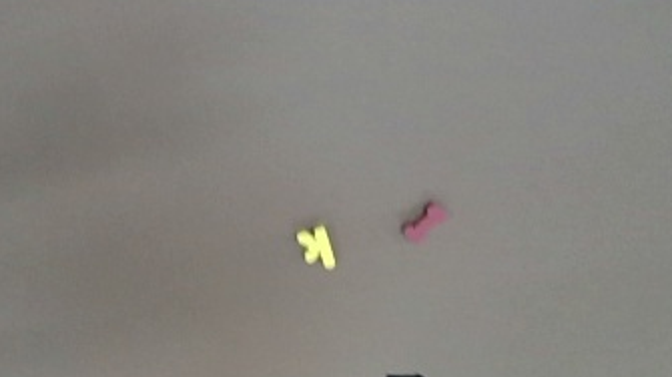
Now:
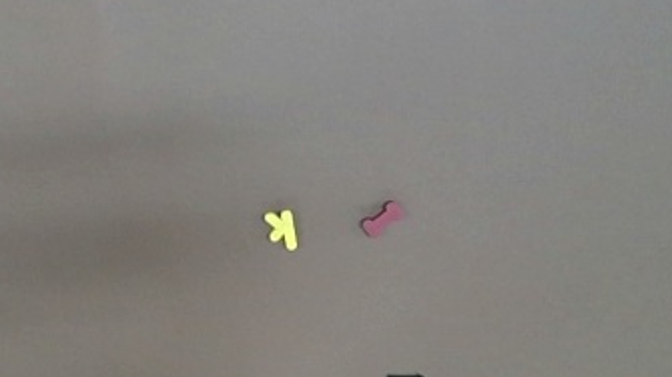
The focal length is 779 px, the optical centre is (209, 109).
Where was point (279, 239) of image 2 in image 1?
[316, 259]
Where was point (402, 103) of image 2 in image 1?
[434, 97]
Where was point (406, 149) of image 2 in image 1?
[443, 145]
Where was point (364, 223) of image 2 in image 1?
[405, 230]
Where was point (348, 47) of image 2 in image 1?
[368, 45]
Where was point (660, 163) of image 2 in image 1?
out of view
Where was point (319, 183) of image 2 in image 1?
[352, 193]
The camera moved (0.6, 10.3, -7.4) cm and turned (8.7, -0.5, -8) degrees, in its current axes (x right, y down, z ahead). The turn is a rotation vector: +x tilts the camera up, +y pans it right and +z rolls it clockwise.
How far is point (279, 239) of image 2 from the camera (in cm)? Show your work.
In image 1: (316, 259)
Lens distortion: small
Corrected for the turn = (316, 259) rotated by (-8.7, 0.5, 8) degrees = (296, 401)
Parallax in y = 401 - 239 = 162 px
Pixels from centre = 401 - 109 = 292 px
Depth = (focal length × move down - pixels from centre × move ahead) / parallax = (779 × 10.3 - 292 × (-7.4)) / 162 = (8023.7 - (-2160.8)) / 162 = 10184.5 / 162 = 62.9 cm
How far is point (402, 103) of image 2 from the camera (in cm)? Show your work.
In image 1: (434, 97)
Lens distortion: small
Corrected for the turn = (434, 97) rotated by (-8.7, 0.5, 8) degrees = (435, 248)
Parallax in y = 248 - 103 = 145 px
Pixels from centre = 248 - 109 = 139 px
Depth = (focal length × move down - pixels from centre × move ahead) / parallax = (779 × 10.3 - 139 × (-7.4)) / 145 = (8023.7 - (-1028.6)) / 145 = 9052.3 / 145 = 62.4 cm
